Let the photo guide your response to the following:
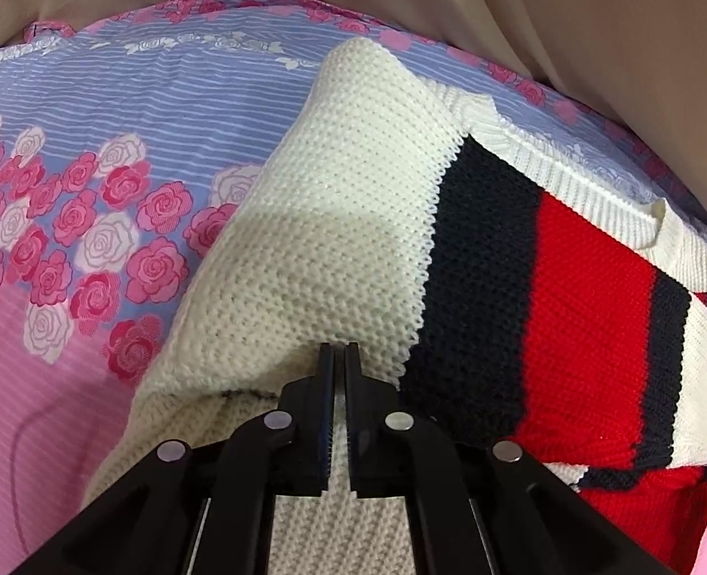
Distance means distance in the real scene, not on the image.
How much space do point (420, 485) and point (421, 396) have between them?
0.190 ft

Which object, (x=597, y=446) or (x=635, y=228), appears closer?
(x=597, y=446)

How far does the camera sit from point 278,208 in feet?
0.408

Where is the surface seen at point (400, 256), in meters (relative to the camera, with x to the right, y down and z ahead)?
(0.018, -0.011, 0.132)

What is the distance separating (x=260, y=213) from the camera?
124 mm

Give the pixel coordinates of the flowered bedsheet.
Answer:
(31, 319)

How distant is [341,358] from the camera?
11.4 cm

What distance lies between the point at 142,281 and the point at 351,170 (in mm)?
106

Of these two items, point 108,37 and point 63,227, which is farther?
point 108,37

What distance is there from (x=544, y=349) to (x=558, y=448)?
1.77 inches

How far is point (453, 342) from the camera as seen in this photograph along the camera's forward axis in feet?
0.414

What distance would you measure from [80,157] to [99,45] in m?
0.161

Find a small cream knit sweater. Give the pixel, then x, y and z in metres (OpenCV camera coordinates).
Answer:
(341,234), at (-0.004, -0.019, 0.125)

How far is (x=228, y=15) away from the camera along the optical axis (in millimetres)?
252

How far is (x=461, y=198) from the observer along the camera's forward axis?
0.511 feet

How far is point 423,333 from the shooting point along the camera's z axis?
12.5 cm

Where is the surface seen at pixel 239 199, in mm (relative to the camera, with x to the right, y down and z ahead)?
(-57, -43, 163)

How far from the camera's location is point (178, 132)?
0.172 meters

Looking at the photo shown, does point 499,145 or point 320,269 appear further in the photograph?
point 499,145
